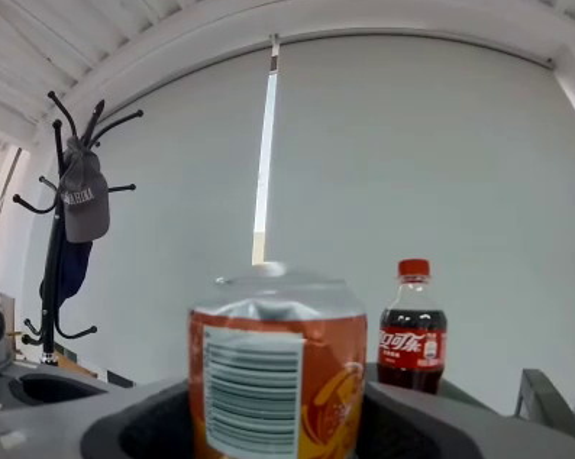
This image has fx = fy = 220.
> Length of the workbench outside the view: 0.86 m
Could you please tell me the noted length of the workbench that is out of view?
It's 0.86 m.
> What's the distance to the orange drink cup at <278, 410> from the camera position? Round it. Use a full sentence.
The camera sees the orange drink cup at <278, 410> at a depth of 4 centimetres.
> Say the depth of the spot at pixel <278, 188>. Round it. Use a full sentence.
From where the picture was taken, the spot at pixel <278, 188> is about 82 centimetres away.
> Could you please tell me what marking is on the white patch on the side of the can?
It has a barcode made of dark parallel stripes.
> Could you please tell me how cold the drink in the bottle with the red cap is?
Sorry, I can't tell from a photo.
> Please report the distance between the lens and the spot at pixel <94, 136>. Round it. Use a full sentence.
The spot at pixel <94, 136> appears at a camera distance of 52 centimetres.
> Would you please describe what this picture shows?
An orange can with a silver top is held up close to the camera, with a cola bottle behind it, a black coat rack holding a cap on the left, and a pale wall in the background.
> Does the cola bottle at <413, 327> or the spot at pixel <139, 168> sit farther from the camera? Use a full sentence.
In terms of distance to the camera, between the cola bottle at <413, 327> and the spot at pixel <139, 168> the larger belongs to the spot at pixel <139, 168>.
